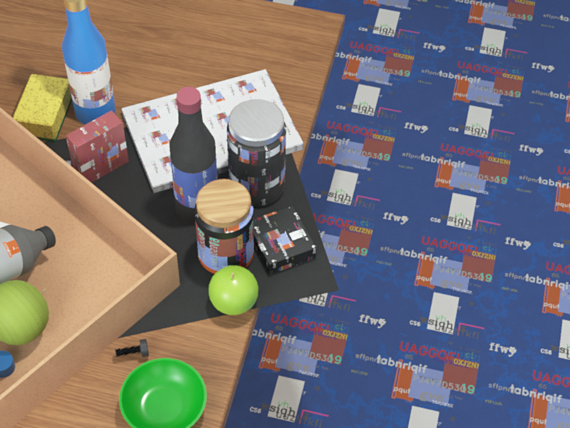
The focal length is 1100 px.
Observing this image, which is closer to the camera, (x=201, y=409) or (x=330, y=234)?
(x=201, y=409)

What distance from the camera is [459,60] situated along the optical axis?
2605 millimetres

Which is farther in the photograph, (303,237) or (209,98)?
(209,98)

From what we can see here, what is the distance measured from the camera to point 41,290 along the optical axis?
57.02 inches

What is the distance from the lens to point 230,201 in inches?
54.66

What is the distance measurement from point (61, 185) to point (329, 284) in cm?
40.2

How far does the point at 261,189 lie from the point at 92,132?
24.4 cm

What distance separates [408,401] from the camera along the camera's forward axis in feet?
6.823

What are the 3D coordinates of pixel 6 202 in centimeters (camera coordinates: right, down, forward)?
(-38.7, -1.5, 153.1)

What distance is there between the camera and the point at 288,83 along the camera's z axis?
1677 mm

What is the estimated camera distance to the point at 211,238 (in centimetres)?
140.0

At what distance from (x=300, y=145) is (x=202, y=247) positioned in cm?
24.9

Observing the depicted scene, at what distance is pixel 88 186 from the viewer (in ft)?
4.808

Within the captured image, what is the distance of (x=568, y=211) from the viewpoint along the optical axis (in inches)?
92.50

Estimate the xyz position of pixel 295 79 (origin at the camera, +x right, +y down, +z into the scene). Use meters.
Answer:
(0.016, -0.205, 1.682)

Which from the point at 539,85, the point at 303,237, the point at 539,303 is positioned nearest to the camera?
the point at 303,237

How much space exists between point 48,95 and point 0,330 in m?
0.404
